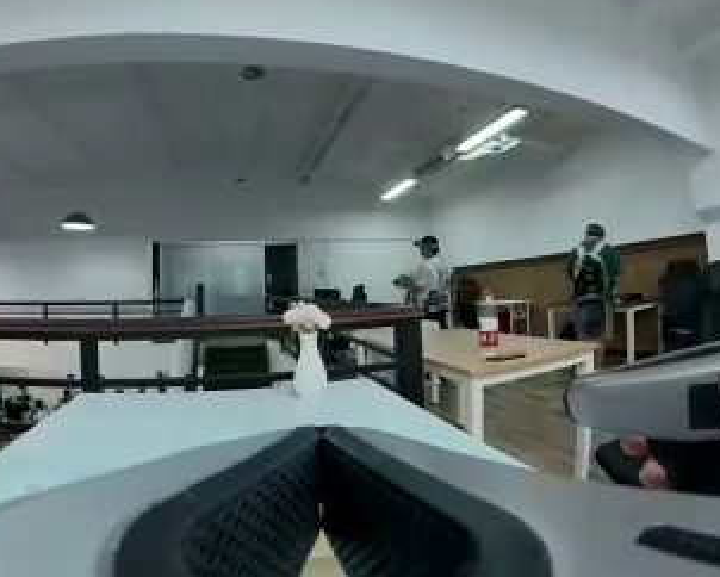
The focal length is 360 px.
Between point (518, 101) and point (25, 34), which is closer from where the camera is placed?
point (25, 34)

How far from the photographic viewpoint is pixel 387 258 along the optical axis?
241.01 inches

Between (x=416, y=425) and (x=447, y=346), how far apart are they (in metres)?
1.134

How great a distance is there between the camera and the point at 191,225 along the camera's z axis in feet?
18.191

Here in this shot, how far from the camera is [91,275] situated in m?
5.025

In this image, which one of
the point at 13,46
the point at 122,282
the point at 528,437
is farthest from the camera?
the point at 122,282

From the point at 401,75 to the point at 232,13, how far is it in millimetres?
859

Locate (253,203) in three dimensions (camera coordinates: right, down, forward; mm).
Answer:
(-1809, -1448, 5852)

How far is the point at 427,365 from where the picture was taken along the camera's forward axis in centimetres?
170.7

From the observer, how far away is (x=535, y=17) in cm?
179.7

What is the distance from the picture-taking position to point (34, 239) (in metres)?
4.662

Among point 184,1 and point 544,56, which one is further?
point 544,56

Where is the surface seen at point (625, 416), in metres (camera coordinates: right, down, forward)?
(0.115, 0.056, 0.137)

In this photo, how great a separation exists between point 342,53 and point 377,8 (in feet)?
1.100

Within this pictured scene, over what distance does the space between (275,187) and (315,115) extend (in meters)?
1.827

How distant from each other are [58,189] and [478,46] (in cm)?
663.6

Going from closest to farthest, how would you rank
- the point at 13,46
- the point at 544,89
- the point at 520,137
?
the point at 13,46
the point at 544,89
the point at 520,137

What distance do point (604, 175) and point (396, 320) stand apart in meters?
4.391

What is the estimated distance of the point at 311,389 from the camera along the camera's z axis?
42.17 inches

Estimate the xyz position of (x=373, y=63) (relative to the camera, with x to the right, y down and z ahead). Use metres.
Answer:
(0.082, -1.049, 1.496)

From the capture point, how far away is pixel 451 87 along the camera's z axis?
1.746m

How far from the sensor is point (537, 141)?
172.36 inches

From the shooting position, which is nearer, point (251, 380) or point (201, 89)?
point (251, 380)
